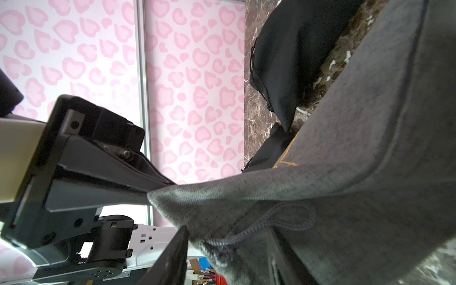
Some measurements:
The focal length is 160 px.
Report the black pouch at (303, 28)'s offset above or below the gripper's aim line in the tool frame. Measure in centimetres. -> up: 11.9 centimetres
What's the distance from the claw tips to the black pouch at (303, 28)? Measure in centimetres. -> 23.5 centimetres
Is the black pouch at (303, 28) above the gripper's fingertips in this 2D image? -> yes
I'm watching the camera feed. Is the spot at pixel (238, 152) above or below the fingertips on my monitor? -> above
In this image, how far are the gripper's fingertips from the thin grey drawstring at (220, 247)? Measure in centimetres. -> 0.9 centimetres
